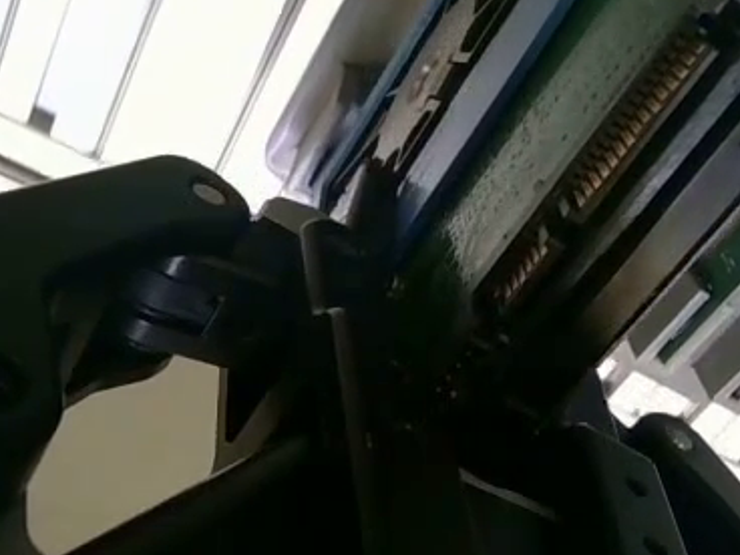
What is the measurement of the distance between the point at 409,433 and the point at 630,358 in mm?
249

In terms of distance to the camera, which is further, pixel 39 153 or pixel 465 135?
pixel 39 153

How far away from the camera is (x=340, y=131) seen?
260 mm

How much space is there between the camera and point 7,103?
27.5 centimetres

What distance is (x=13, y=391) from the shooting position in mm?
71

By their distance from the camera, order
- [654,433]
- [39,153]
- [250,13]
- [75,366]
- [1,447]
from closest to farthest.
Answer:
1. [1,447]
2. [75,366]
3. [654,433]
4. [250,13]
5. [39,153]

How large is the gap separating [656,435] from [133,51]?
0.215 metres

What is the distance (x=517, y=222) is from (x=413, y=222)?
2.9 centimetres

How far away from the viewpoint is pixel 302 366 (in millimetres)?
99

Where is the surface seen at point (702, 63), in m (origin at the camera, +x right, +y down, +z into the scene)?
(0.039, -0.025, 0.091)

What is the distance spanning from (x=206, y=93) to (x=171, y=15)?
0.090 feet

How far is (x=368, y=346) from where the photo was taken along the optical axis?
9.7 cm

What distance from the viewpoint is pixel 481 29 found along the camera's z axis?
0.153m

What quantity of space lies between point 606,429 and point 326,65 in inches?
7.02

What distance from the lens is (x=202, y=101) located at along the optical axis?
10.67 inches

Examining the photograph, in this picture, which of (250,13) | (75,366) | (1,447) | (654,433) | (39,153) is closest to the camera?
(1,447)

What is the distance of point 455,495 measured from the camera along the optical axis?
81 mm

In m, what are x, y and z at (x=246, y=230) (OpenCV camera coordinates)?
(-0.018, -0.007, 0.116)

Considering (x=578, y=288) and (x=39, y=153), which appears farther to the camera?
(x=39, y=153)

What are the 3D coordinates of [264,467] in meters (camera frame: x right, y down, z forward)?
(-0.011, 0.020, 0.084)

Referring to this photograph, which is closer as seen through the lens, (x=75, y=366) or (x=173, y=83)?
(x=75, y=366)

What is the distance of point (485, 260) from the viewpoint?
4.35 inches
